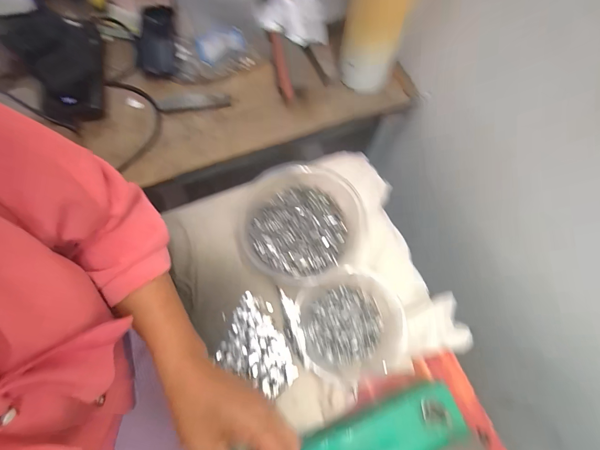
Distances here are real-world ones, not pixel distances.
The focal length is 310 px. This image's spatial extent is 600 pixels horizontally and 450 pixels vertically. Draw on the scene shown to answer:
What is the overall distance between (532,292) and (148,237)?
0.54 meters

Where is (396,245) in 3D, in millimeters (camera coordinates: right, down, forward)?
(136, 28, 433)

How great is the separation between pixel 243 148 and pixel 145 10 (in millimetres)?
241

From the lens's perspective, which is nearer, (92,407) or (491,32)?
(92,407)

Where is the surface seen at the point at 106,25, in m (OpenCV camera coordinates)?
(-0.283, -0.291, 0.450)

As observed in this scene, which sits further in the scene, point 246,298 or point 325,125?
point 325,125

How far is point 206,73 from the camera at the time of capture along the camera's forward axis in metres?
0.44

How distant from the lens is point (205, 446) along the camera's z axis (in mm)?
232

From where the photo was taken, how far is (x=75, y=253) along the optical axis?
0.29 m

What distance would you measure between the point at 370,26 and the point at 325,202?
0.24 m

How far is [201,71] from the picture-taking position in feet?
1.43

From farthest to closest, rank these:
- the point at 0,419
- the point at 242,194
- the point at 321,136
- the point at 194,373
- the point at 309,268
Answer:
the point at 321,136
the point at 242,194
the point at 309,268
the point at 194,373
the point at 0,419

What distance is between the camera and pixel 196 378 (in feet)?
0.84

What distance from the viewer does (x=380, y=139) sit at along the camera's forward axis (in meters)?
0.53

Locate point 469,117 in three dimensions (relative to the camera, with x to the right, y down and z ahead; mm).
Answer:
(246, -156, 446)

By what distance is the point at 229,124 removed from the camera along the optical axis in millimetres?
434

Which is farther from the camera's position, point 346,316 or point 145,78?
point 145,78

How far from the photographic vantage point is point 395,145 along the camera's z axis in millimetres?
530

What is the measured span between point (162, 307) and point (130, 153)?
0.23 m

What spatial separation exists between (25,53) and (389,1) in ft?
1.40

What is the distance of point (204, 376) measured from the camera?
26.0 centimetres

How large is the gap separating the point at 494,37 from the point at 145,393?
57.4cm

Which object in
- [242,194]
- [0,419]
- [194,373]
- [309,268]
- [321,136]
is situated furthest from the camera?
[321,136]
